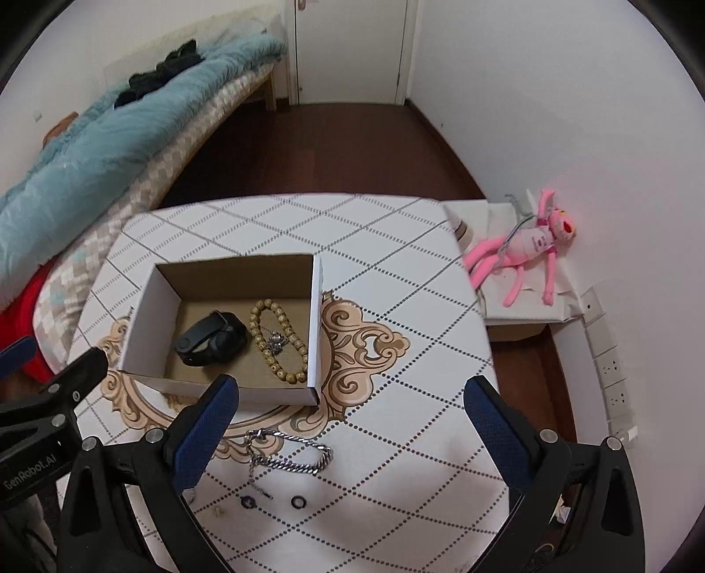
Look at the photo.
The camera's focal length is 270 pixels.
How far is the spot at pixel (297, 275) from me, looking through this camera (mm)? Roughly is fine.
258

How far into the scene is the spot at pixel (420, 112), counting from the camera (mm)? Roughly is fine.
1577

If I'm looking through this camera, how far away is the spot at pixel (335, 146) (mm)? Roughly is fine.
1328

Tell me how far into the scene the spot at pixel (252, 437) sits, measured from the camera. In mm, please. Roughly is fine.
214

